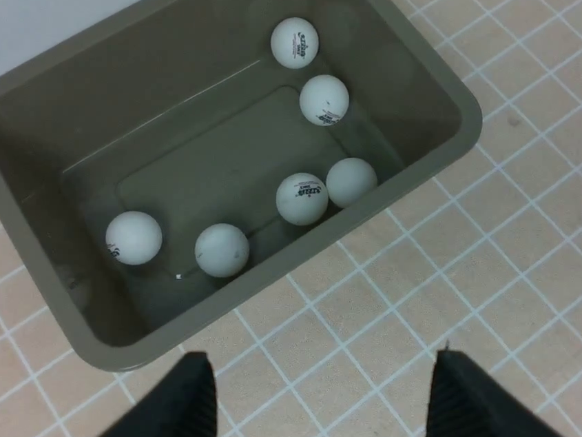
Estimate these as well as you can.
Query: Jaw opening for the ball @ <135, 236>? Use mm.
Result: 39 mm
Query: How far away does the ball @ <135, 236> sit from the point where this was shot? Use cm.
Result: 44.8 cm
